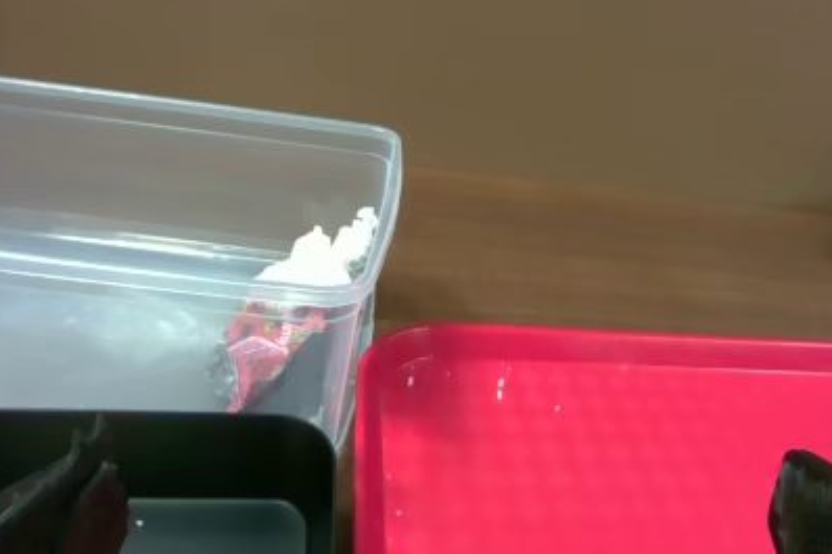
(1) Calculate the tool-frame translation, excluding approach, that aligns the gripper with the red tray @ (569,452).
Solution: right: 6.1 centimeters, down: 16.7 centimeters
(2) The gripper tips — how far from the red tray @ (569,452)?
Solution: 25.7 centimeters
